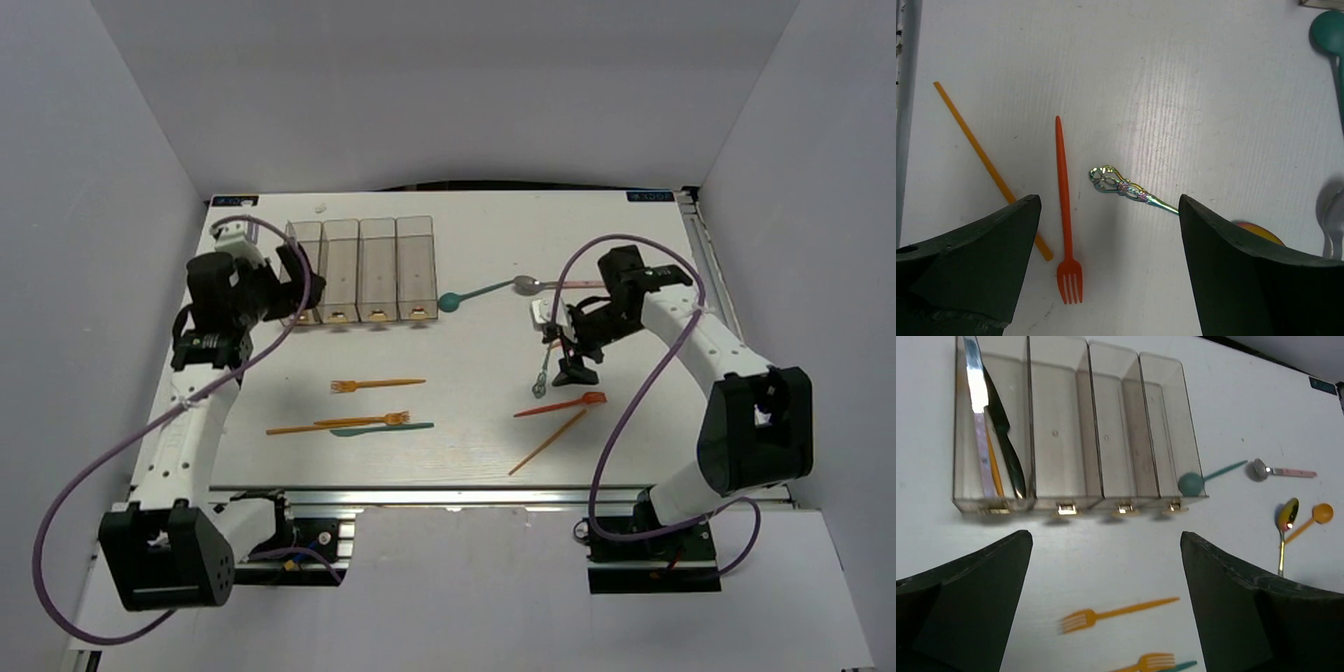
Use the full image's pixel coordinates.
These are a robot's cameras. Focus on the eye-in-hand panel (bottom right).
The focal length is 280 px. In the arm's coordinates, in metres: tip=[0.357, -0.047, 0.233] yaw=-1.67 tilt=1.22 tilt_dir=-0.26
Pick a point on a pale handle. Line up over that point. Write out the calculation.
Pale handle: pixel (983, 455)
Where the gripper would land: (1039, 566)
Offset right in the picture ≈ -0.081 m
Offset up in the picture ≈ 0.125 m
Picture right, in the arm's axes = (cos(yaw), sin(yaw)) = (cos(-1.67), sin(-1.67)) = (-0.099, -0.995)
Picture up, in the arm's axes = (-sin(yaw), cos(yaw)) = (0.995, -0.099)
Move = offset right · picture right + offset up · picture up = -0.081 · (-0.099, -0.995) + 0.125 · (0.995, -0.099) = (0.132, 0.068) m
Goal = tip + move = (0.357, -0.047) + (0.132, 0.068) = (0.489, 0.021) m
Distance to move = √(0.132² + 0.068²) = 0.148 m
Already lined up (within 0.02 m)? 0.148 ≥ 0.02, so no
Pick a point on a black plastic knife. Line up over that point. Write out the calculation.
Black plastic knife: pixel (1007, 441)
Where the gripper would land: (1039, 566)
Offset right in the picture ≈ -0.058 m
Offset up in the picture ≈ 0.156 m
Picture right, in the arm's axes = (cos(yaw), sin(yaw)) = (cos(-1.67), sin(-1.67)) = (-0.099, -0.995)
Picture up, in the arm's axes = (-sin(yaw), cos(yaw)) = (0.995, -0.099)
Move = offset right · picture right + offset up · picture up = -0.058 · (-0.099, -0.995) + 0.156 · (0.995, -0.099) = (0.161, 0.042) m
Goal = tip + move = (0.357, -0.047) + (0.161, 0.042) = (0.518, -0.005) m
Distance to move = √(0.161² + 0.042²) = 0.166 m
Already lined up (within 0.02 m)? 0.166 ≥ 0.02, so no
